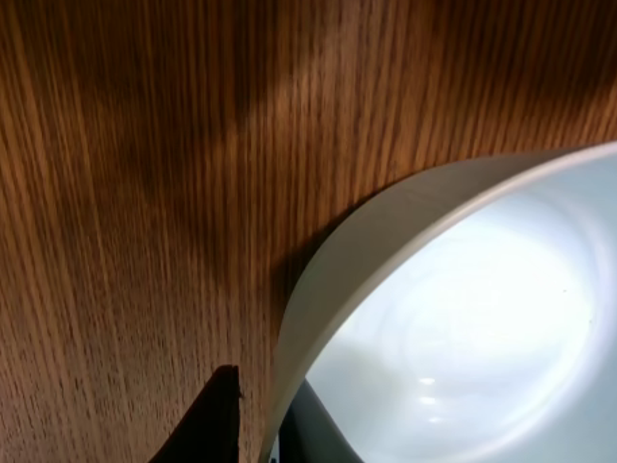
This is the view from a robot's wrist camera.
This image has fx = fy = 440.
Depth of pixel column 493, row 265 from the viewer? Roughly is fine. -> Approx. 0.12 metres
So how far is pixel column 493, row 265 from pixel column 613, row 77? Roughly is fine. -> Approx. 0.05 metres
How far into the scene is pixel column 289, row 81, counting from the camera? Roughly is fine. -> Approx. 0.10 metres
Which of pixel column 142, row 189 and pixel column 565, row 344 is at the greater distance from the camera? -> Pixel column 565, row 344
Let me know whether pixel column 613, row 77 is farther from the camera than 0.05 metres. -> Yes
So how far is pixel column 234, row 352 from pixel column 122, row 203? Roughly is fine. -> Approx. 0.05 metres
